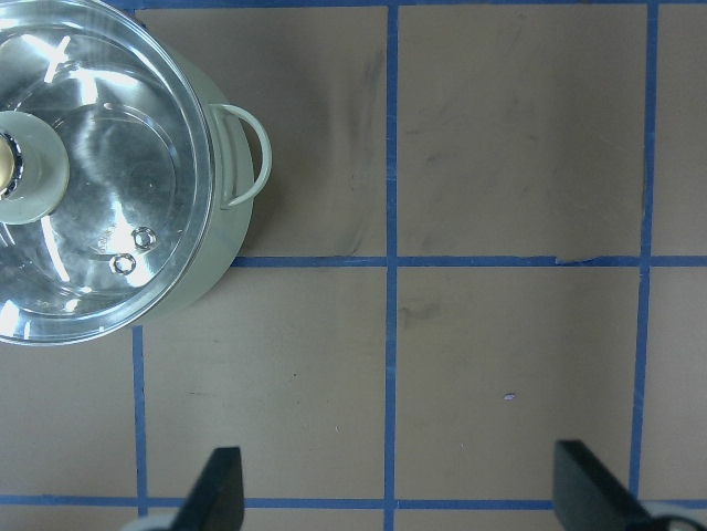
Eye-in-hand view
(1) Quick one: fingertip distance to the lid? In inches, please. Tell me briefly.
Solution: Estimated at 14.3 inches.
